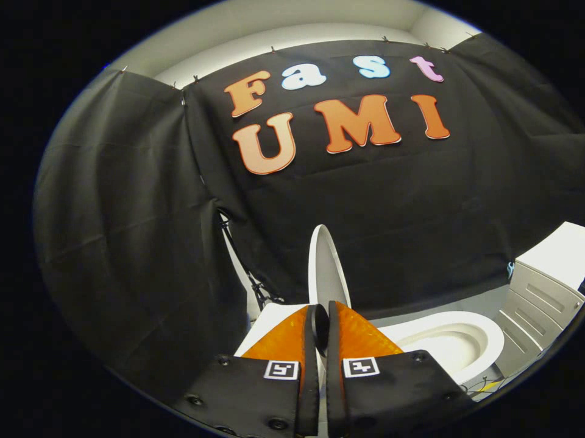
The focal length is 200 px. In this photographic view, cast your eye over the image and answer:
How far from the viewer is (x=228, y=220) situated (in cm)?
127.7

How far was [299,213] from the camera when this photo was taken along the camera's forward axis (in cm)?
113.3

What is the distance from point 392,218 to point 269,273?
97.8 cm

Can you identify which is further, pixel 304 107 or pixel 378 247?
pixel 378 247

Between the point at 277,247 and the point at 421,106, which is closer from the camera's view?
the point at 421,106

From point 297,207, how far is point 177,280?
0.81m

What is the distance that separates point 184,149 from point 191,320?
1.10m

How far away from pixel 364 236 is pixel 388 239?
149mm

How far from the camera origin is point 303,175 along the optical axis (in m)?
1.04

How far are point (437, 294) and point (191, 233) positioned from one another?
1.78 m

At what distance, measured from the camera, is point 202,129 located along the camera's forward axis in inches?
41.24

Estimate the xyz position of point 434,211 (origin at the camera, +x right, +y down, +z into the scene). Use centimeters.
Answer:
(81.1, -5.6, 91.9)

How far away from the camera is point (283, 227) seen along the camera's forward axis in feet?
3.99

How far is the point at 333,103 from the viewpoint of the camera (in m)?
0.87

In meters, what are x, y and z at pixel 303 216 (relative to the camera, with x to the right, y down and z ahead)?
(0.061, -0.018, 1.134)

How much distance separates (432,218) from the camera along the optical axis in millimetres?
935

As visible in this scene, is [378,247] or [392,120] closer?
[392,120]

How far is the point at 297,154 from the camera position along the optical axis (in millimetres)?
1006

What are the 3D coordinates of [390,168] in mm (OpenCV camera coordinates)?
(508, -316, 915)

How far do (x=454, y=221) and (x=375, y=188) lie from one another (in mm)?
579

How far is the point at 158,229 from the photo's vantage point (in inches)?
30.50
